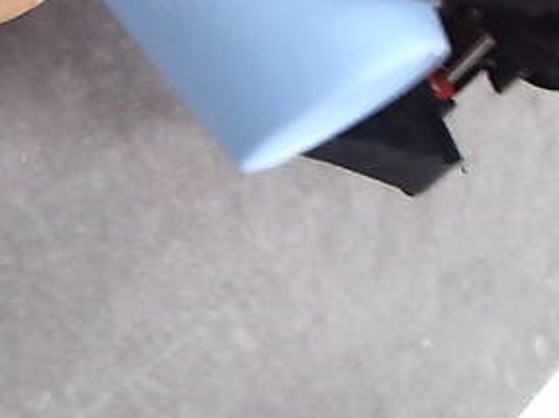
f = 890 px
Input: What depth would a depth sensor at the camera report for point (419, 307)?
1. 87.6 centimeters 2. 43.1 centimeters
Output: 2
Input: Measure point (473, 411) to point (81, 73), straight line.
1. 25.1 centimeters 2. 13.6 centimeters 3. 46.2 centimeters 4. 7.4 centimeters
Output: 1
Input: In terms of distance from the camera, does point (81, 73) exceed point (554, 352)?
1. Yes 2. No
Output: 2
Input: Estimate the true distance between point (325, 286) and point (112, 264).
1. 10.3 centimeters 2. 5.6 centimeters 3. 3.1 centimeters
Output: 1
